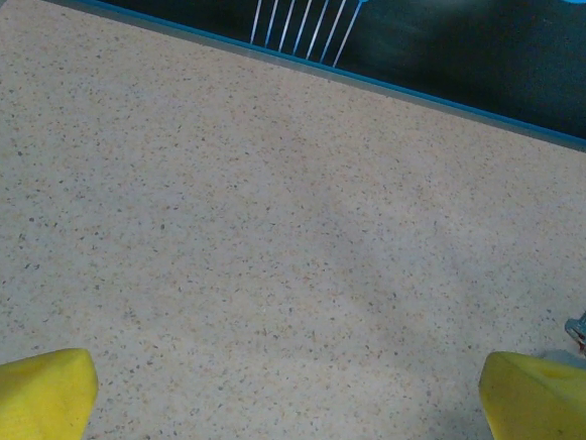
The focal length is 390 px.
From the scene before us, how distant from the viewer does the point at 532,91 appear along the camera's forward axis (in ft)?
1.743

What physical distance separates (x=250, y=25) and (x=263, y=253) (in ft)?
0.988

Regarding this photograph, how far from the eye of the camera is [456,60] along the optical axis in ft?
1.647

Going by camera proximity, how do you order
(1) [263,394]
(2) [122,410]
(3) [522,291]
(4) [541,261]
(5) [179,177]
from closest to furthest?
(2) [122,410] → (1) [263,394] → (5) [179,177] → (3) [522,291] → (4) [541,261]

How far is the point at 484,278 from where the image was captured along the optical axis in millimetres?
392

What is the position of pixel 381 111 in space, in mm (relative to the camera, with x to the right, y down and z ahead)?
(107, -131, 480)

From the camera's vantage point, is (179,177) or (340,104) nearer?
(179,177)

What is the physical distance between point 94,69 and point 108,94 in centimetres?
3.7

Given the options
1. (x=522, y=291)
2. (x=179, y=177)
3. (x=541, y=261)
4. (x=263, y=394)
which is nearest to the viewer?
(x=263, y=394)

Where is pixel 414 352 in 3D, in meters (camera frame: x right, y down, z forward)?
(0.102, 0.112, 0.331)

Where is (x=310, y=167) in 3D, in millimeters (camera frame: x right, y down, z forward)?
(17, -54, 404)

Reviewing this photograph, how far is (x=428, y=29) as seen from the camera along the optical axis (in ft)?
1.544

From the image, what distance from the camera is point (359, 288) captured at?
1.142 ft

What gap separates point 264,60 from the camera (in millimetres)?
475

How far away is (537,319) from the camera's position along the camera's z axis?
1.261 ft

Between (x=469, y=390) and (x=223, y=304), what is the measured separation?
0.217 meters

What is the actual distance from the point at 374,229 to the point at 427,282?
6.9 centimetres

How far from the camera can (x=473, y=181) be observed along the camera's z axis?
18.20 inches

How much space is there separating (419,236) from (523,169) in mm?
209

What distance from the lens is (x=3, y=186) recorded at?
0.305 meters

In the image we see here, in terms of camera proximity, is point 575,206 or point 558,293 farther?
point 575,206

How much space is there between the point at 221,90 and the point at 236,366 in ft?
0.944
